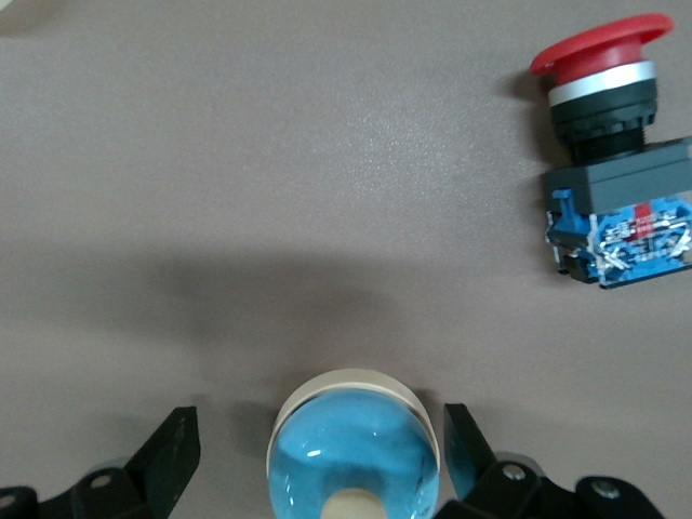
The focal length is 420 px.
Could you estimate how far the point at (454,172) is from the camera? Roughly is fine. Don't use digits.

fifteen centimetres

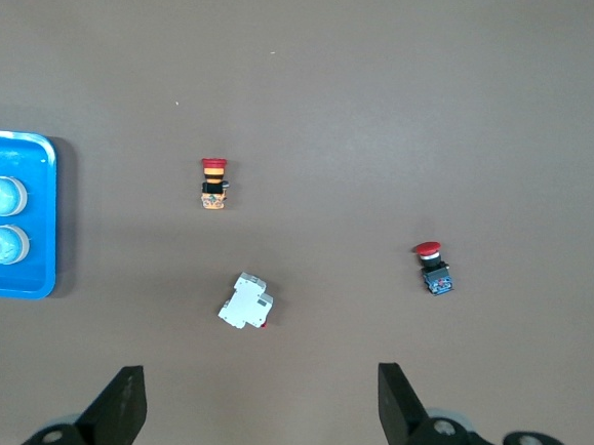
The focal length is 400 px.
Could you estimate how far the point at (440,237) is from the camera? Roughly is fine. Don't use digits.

sixty-four centimetres

